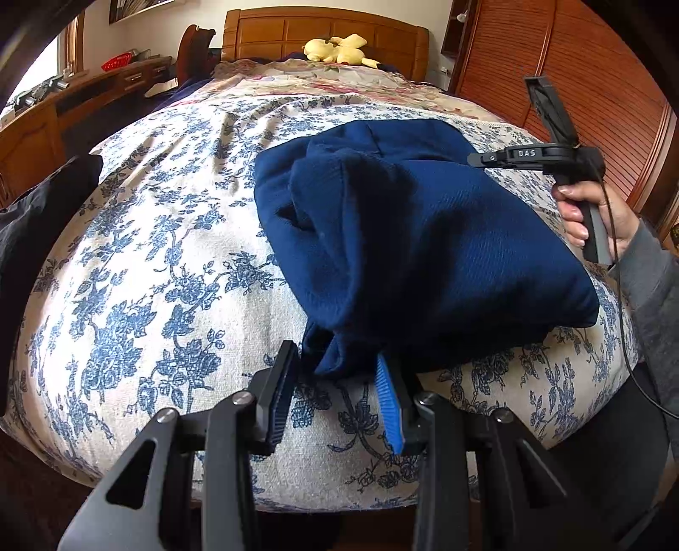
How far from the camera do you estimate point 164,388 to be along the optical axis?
0.317 feet

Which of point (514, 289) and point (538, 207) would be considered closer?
point (514, 289)

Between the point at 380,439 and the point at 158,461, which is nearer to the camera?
the point at 158,461

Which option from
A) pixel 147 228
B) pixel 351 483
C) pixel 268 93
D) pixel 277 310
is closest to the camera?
pixel 351 483

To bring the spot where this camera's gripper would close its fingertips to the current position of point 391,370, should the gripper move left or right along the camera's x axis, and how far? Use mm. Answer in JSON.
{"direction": "right", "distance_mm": 21}

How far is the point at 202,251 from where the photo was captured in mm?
169

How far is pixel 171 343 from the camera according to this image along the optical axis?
113 mm

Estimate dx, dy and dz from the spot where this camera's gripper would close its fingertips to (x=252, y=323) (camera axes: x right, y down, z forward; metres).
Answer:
(-0.044, -0.013, 0.001)

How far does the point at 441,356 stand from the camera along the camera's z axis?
0.126m

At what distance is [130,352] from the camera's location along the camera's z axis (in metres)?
0.104

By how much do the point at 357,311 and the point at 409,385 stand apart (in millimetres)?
34

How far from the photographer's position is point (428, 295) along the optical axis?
0.105 metres

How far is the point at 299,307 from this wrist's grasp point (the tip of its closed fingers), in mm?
34

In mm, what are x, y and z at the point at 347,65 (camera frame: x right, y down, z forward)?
(69, -1331, 1187)

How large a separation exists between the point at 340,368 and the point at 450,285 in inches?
2.35

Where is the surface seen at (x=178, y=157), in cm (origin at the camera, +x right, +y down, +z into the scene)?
(-23.0, -18.2, 29.7)

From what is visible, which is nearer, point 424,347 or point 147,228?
point 424,347

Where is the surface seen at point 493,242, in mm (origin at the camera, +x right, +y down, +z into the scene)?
(76, -19, 109)

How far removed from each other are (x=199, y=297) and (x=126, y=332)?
0.172 ft

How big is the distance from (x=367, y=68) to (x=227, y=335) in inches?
67.11

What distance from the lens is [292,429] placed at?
0.104 metres

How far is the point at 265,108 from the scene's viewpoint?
46.9 cm

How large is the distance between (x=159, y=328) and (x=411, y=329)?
0.129 metres

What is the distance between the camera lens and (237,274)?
15.7cm

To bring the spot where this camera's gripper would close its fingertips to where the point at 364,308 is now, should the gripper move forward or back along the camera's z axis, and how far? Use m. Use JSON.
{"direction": "back", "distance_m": 0.032}

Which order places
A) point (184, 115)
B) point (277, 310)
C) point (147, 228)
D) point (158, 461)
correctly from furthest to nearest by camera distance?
point (184, 115), point (147, 228), point (277, 310), point (158, 461)

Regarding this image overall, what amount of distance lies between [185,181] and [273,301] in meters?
0.223
